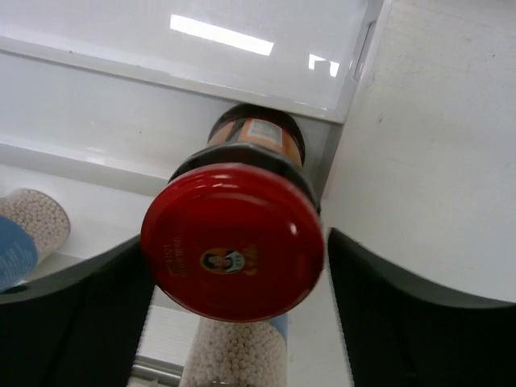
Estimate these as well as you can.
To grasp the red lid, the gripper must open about 6.4 centimetres.
